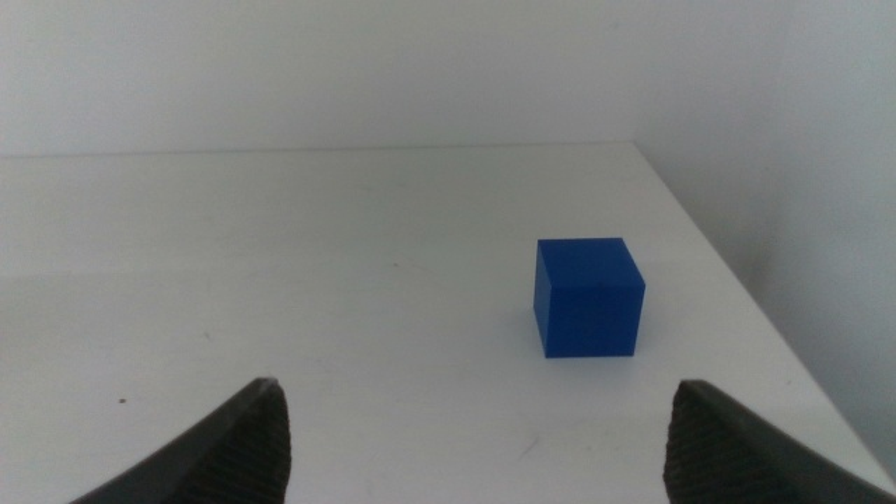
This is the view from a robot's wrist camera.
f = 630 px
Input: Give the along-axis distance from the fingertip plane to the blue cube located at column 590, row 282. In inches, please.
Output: 8 inches
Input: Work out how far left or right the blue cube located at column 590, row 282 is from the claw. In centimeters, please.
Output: Right: 7 centimeters
